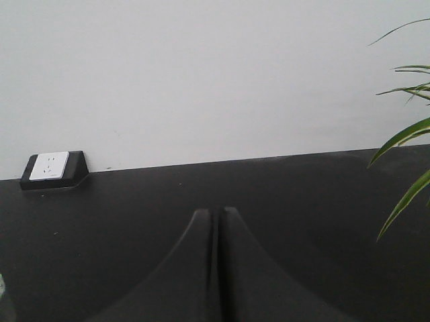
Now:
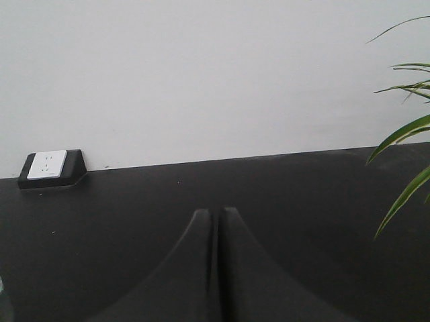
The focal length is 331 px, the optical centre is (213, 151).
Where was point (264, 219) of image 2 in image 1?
[266, 221]
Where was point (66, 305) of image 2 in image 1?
[68, 306]
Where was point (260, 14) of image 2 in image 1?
[262, 16]
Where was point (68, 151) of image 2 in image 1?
[70, 152]
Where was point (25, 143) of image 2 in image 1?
[27, 144]
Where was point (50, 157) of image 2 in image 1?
[52, 158]
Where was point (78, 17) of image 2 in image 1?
[81, 18]
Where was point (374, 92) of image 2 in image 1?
[376, 94]
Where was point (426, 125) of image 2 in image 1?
[427, 128]
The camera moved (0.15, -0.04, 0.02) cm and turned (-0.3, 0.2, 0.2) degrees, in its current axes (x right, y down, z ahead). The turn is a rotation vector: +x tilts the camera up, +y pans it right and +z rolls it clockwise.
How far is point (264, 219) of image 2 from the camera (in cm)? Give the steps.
Same point in image 1: (266, 221)
Lens distortion: small
Without the rotation = (266, 221) rotated by (0.3, -0.2, -0.2) degrees = (265, 219)
Parallax in x = 265 − 264 = 1 px, too small to triangulate
Depth ≈ 63.0 cm
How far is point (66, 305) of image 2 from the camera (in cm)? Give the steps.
Same point in image 1: (68, 306)
Lens distortion: small
Without the rotation = (68, 306) rotated by (0.3, -0.2, -0.2) degrees = (68, 305)
Parallax in x = 68 − 66 = 2 px, too small to triangulate
Depth ≈ 47.0 cm
